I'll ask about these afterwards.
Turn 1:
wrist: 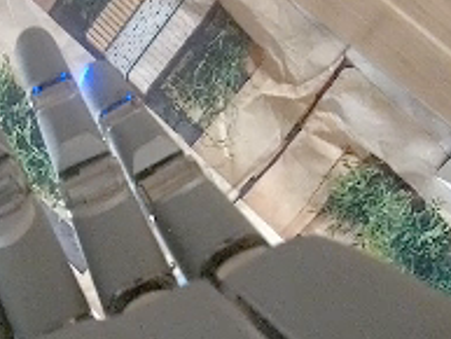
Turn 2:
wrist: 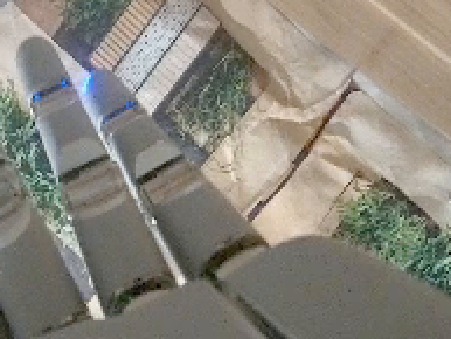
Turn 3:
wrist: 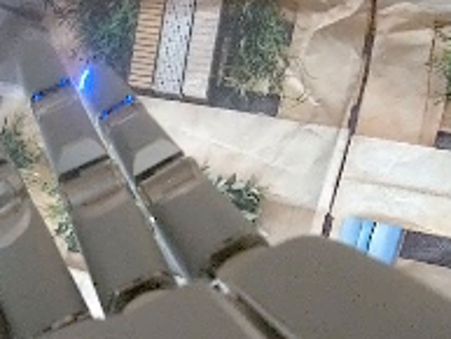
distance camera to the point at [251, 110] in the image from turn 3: 61.3 centimetres
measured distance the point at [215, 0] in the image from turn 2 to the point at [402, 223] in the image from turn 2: 29.8 centimetres
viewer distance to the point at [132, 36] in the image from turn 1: 55.8 centimetres
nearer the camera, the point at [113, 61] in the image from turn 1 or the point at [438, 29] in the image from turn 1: the point at [438, 29] in the image from turn 1
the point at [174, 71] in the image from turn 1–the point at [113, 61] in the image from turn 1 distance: 6.6 centimetres
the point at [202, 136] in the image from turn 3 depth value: 61.1 centimetres
